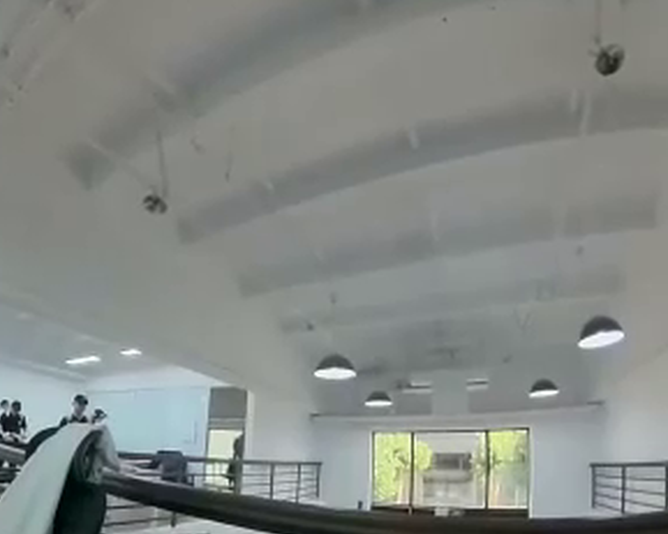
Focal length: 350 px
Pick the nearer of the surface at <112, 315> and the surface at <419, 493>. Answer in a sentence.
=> Of the surface at <112, 315> and the surface at <419, 493>, the one in front from the camera's view is the surface at <112, 315>.
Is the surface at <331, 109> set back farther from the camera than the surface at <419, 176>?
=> no
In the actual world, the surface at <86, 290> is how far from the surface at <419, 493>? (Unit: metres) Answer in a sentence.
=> The distance from the surface at <86, 290> to the surface at <419, 493> is 6.78 m.
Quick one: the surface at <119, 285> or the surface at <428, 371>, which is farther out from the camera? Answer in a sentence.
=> Between the surface at <428, 371> and the surface at <119, 285>, the one lying at greater depth is the surface at <428, 371>.
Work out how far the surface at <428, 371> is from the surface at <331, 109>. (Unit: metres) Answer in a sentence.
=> The segment joining the surface at <428, 371> and the surface at <331, 109> has a length of 5.23 m.
